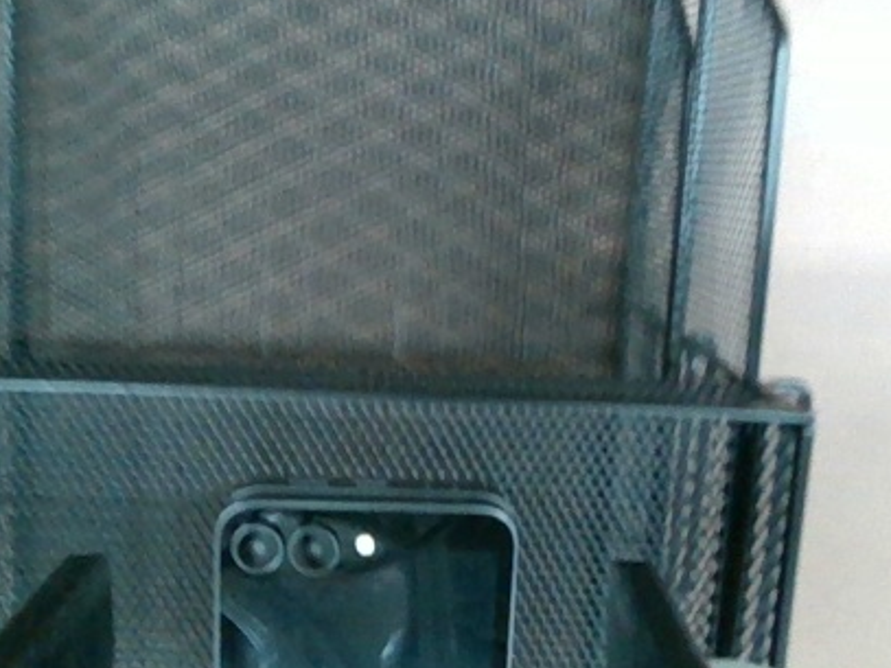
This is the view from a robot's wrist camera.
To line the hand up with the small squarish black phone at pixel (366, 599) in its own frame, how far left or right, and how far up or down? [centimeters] Move 0.2 centimeters to the left and 2.2 centimeters down.
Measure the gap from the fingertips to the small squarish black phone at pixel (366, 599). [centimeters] 4.2 centimeters, roughly.
